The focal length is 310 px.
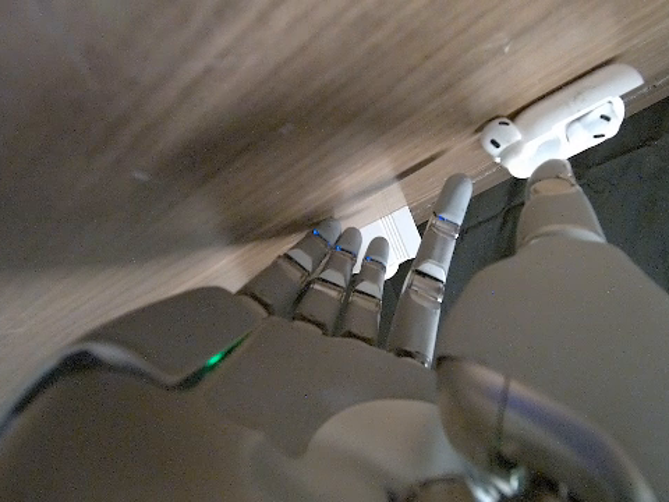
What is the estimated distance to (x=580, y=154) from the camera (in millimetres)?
498

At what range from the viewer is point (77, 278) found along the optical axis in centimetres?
11.1

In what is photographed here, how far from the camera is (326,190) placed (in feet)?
0.44

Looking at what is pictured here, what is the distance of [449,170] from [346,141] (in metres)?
0.15

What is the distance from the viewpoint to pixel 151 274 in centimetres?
14.1

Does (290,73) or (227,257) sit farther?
(227,257)

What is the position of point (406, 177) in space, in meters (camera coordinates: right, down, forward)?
(0.043, -0.039, 0.176)

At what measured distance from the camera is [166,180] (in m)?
0.08

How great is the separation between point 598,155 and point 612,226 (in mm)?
121

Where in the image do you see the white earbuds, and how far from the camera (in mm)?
[552, 123], 133 mm

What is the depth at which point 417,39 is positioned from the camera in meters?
0.06

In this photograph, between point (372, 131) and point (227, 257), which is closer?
point (372, 131)

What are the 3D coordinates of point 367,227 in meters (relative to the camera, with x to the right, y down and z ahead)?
(0.033, -0.020, 0.290)

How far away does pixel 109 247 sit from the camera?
0.322 ft

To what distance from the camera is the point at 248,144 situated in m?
0.08

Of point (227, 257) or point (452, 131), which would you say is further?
point (227, 257)

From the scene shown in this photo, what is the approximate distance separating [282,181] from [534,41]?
3.33 inches

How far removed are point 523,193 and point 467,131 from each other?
50.7cm
